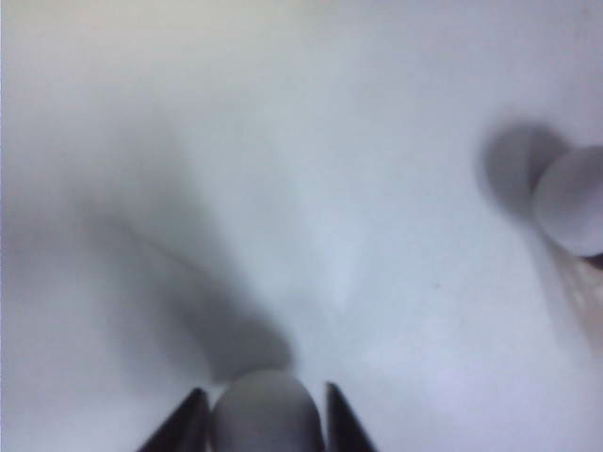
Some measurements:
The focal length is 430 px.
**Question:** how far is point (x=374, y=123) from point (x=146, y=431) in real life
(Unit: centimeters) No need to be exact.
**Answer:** About 10 cm

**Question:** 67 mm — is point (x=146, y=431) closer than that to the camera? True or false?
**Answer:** False

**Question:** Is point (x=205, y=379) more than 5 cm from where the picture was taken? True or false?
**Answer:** True

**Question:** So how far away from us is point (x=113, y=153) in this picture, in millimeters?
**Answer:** About 95 mm

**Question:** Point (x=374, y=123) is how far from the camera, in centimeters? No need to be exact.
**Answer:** About 10 cm

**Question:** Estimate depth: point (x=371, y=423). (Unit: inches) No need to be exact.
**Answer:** About 5 in

